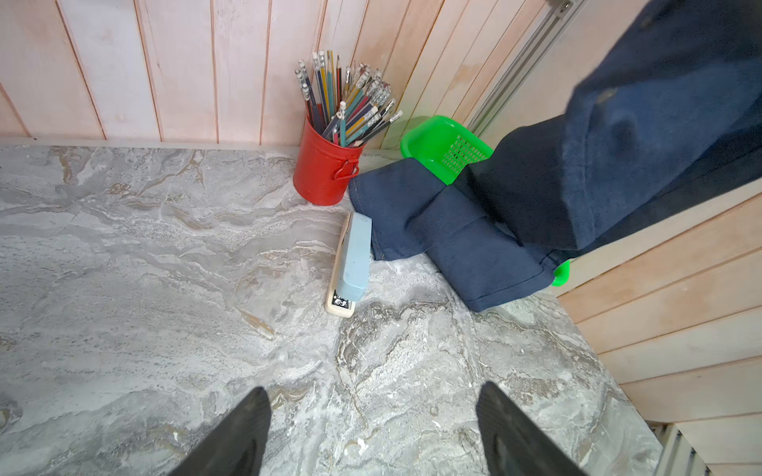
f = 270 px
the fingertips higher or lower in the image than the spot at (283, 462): higher
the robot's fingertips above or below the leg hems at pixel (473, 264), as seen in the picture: below
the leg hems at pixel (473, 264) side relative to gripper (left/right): right
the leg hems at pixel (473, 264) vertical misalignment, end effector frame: down 4.9 inches
